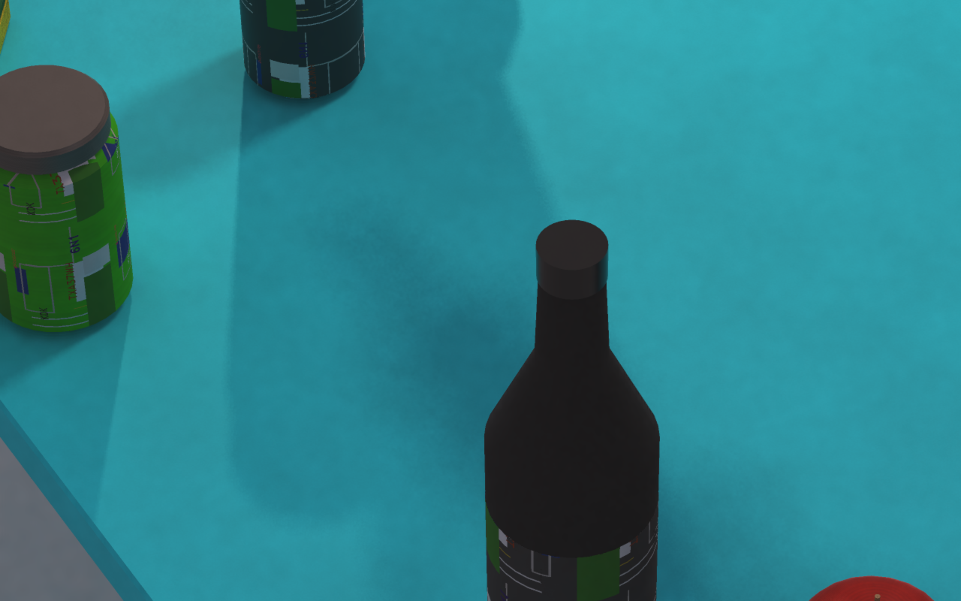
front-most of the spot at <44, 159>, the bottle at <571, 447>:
the bottle at <571, 447>
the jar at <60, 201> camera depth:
7 ft
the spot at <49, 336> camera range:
7 ft
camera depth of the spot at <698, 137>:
7 ft
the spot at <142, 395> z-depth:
7 ft
